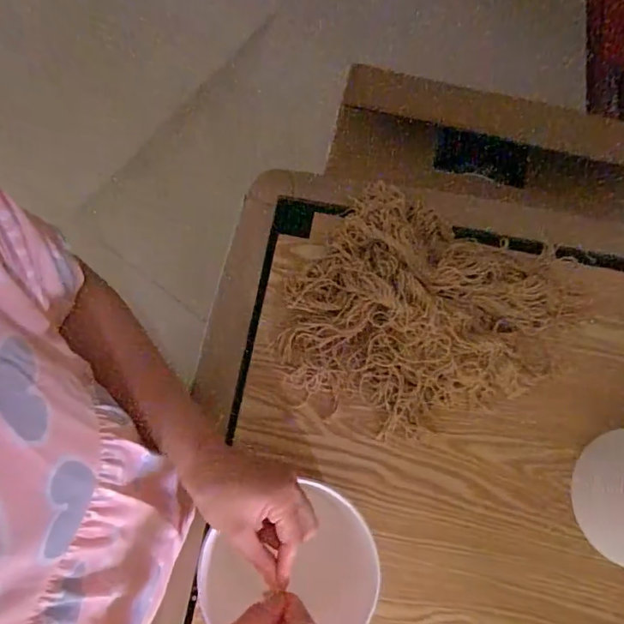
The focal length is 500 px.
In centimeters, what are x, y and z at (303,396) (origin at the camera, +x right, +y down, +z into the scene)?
(-1.0, 10.5, 61.6)

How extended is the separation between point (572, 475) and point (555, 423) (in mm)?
63

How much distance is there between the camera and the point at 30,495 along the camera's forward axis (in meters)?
0.273

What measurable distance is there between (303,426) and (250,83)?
431mm

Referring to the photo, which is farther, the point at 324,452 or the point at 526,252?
the point at 526,252

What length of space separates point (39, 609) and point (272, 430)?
0.346 metres

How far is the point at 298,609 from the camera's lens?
0.372 metres

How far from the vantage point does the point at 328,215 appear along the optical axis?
680mm

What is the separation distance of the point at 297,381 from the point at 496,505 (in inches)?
11.00

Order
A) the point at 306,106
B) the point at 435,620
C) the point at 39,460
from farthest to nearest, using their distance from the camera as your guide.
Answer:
the point at 306,106 > the point at 435,620 > the point at 39,460

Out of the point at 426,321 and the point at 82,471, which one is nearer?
the point at 82,471

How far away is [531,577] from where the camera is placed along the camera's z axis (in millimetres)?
570

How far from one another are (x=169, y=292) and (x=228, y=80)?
0.924ft

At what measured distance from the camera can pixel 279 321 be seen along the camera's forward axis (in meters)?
0.637

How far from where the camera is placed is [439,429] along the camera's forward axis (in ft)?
1.982

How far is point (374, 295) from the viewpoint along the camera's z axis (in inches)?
23.39

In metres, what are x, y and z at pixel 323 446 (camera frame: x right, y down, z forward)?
(0.014, 0.164, 0.606)

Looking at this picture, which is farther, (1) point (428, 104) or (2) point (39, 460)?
(1) point (428, 104)

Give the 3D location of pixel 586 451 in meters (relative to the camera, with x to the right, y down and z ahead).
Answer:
(0.335, 0.170, 0.604)

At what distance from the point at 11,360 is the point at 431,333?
1.443 feet

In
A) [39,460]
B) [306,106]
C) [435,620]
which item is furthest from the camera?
[306,106]

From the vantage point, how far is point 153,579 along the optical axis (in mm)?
430

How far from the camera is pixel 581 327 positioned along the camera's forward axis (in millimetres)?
646
